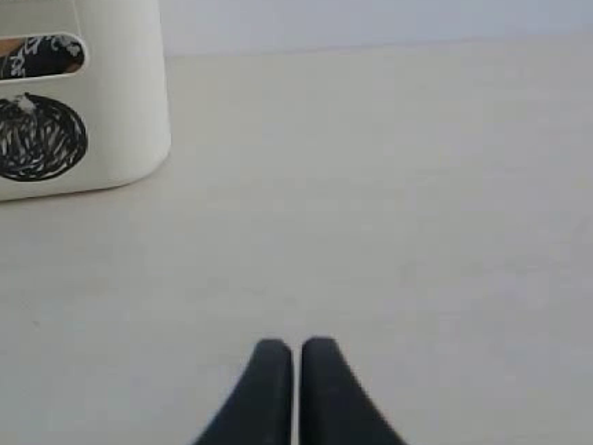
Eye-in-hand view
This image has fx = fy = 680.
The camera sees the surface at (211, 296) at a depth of 39.1 cm.
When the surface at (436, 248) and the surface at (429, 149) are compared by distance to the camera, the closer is the surface at (436, 248).
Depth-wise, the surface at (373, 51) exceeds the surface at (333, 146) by 14.8 cm.
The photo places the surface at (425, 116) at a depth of 55.7 cm.
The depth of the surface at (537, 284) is 38.9 cm.
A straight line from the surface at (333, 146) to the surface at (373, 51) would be 19.2 cm long.
